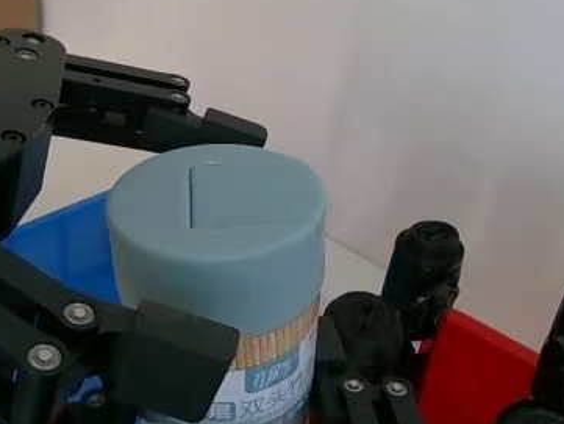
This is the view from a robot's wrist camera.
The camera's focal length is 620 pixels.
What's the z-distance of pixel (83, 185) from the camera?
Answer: approximately 25.7 inches
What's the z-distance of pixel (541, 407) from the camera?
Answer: approximately 10.7 inches
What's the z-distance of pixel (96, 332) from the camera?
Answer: approximately 4.1 inches
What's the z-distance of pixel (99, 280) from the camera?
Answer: approximately 20.7 inches
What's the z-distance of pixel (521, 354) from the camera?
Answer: approximately 17.2 inches
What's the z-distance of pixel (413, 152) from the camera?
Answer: approximately 21.4 inches
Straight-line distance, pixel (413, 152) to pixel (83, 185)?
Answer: approximately 13.6 inches
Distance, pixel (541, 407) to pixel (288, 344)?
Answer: approximately 7.1 inches
